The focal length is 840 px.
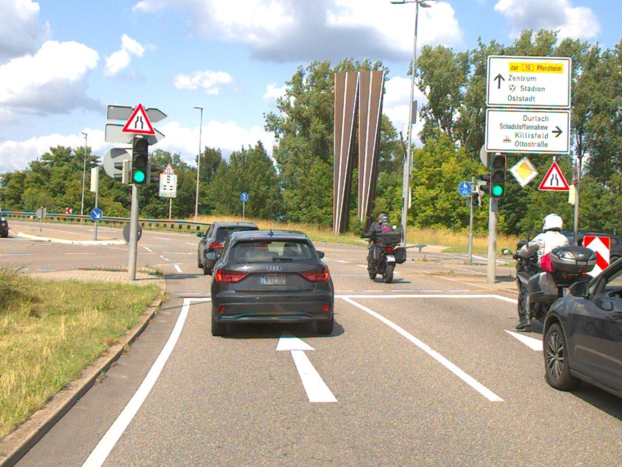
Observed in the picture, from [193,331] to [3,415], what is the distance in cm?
607

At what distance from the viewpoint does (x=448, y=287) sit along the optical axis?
65.9 ft

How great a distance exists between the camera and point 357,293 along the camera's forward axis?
18.2 meters

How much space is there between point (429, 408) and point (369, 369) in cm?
193

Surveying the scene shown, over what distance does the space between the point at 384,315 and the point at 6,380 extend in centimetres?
777

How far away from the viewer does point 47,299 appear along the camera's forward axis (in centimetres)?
1365

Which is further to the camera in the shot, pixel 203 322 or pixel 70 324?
pixel 203 322

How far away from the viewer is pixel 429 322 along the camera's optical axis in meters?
13.3

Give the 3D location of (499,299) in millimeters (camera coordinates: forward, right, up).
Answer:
(17197, 3826, -1275)

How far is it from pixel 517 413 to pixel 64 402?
3.75 m

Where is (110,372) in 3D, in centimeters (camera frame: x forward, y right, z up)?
(883, -210, -138)

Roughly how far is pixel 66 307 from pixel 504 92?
13.9 metres

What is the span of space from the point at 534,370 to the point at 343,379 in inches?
87.2

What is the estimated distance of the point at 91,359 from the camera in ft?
28.7

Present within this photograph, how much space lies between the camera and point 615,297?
7296 millimetres

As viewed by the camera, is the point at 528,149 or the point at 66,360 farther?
the point at 528,149

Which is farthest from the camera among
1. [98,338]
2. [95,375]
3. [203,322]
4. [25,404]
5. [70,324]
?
[203,322]

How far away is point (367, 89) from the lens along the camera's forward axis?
208 ft

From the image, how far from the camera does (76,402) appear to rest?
283 inches

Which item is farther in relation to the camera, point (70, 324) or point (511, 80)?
point (511, 80)

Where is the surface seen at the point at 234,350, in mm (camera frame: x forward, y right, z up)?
(10392, -944, -1366)

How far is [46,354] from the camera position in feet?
28.1

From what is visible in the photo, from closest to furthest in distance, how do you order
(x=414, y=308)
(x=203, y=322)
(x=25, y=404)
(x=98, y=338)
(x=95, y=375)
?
(x=25, y=404)
(x=95, y=375)
(x=98, y=338)
(x=203, y=322)
(x=414, y=308)
